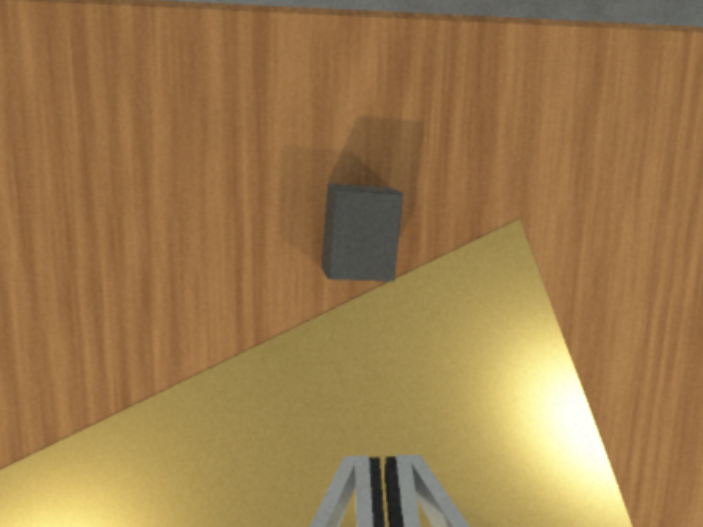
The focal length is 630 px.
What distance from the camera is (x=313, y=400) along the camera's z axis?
0.632ft

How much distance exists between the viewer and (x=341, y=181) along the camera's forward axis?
0.18 m

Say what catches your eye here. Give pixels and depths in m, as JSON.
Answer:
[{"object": "block", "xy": [361, 232], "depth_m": 0.169}]

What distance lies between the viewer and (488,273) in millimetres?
193

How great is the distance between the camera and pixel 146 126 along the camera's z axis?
16.6cm

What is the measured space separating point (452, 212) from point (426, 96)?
0.03 meters

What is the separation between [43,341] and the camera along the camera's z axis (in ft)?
0.57

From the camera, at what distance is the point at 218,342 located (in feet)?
0.60

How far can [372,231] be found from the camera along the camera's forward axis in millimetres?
169

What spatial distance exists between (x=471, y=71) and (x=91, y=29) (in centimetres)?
10.1

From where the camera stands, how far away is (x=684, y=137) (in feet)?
0.64

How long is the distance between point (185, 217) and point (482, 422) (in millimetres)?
113

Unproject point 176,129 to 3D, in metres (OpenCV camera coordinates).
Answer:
(-0.046, -0.036, 0.168)

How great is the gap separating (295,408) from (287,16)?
0.367 feet

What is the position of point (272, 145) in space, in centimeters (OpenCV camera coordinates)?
(-2.2, -3.3, 17.3)
